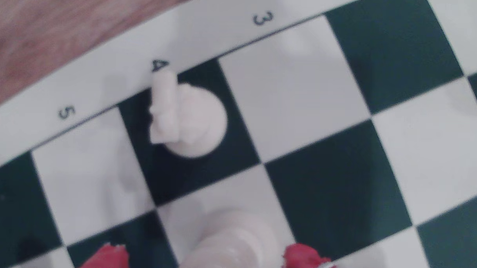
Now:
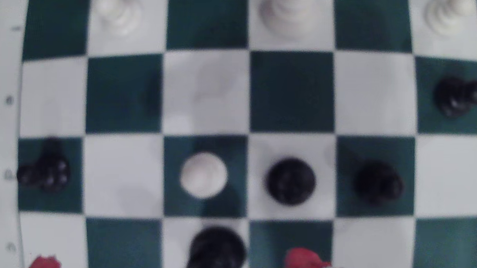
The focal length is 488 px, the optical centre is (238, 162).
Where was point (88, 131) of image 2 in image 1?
out of view
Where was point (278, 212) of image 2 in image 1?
out of view
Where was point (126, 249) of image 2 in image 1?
out of view
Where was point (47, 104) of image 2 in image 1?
out of view
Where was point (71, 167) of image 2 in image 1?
out of view
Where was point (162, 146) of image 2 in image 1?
out of view
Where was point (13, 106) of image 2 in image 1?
out of view
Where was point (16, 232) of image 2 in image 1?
out of view
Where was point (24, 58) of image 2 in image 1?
out of view
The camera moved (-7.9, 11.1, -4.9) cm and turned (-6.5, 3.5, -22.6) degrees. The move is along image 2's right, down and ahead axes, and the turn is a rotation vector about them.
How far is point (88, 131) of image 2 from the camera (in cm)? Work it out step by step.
Same point in image 1: out of view, so can't triangulate
Depth by eye ≈ 21.4 cm
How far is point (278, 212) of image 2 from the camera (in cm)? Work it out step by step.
Same point in image 1: out of view, so can't triangulate
Depth by eye ≈ 21.0 cm
